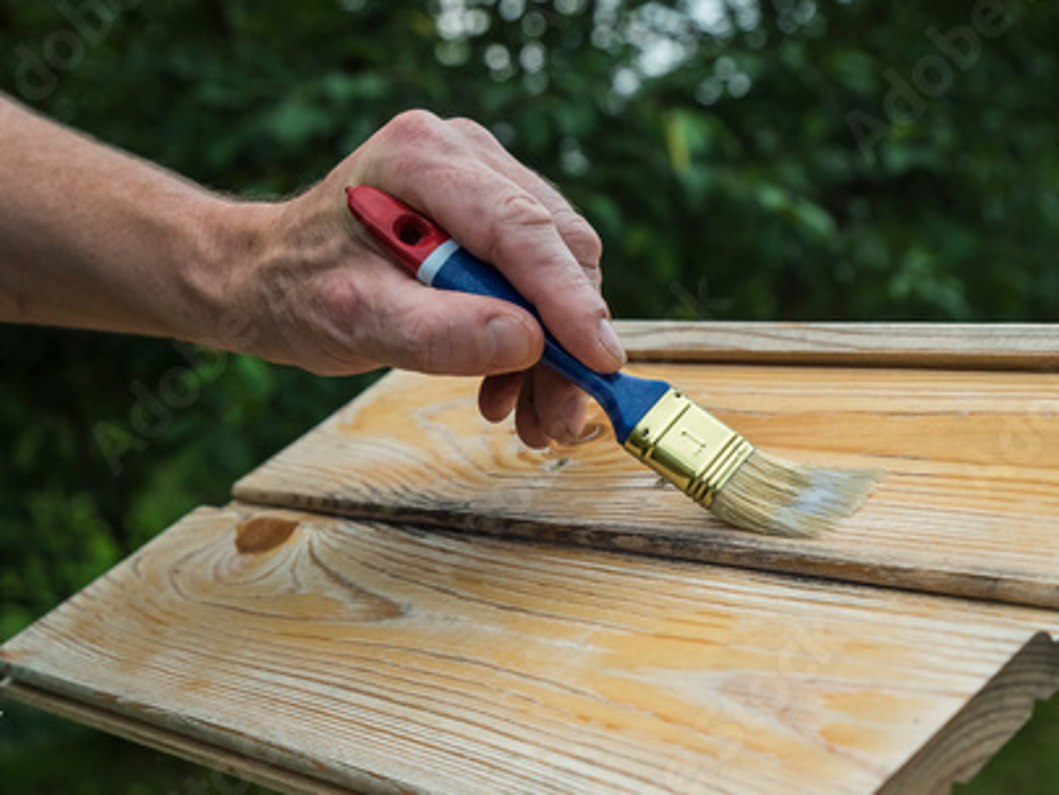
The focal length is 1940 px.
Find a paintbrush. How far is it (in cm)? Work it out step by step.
Position in the image: (636, 401)
Opposite edges: (349, 202), (824, 526)
Size in pixels = sqrt((824 - 349)^2 + (526 - 202)^2) = 575 px
Physical size ≈ 18.5 cm
Distance = focal length * physical size / size in pixels = 1940 * 18.5 / 575 = 62.4 cm
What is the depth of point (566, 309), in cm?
63.1
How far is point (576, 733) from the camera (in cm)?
54.5
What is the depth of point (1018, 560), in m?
0.545
